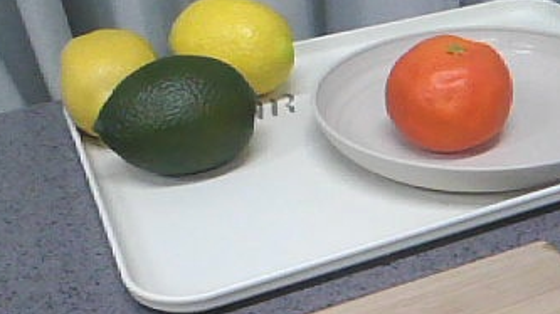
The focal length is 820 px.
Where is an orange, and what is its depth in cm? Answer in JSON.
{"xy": [448, 84], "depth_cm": 44.3}
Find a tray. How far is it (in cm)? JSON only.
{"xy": [295, 214], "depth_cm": 43.8}
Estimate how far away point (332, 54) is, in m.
0.615
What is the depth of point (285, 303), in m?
0.380
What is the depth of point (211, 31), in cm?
51.7
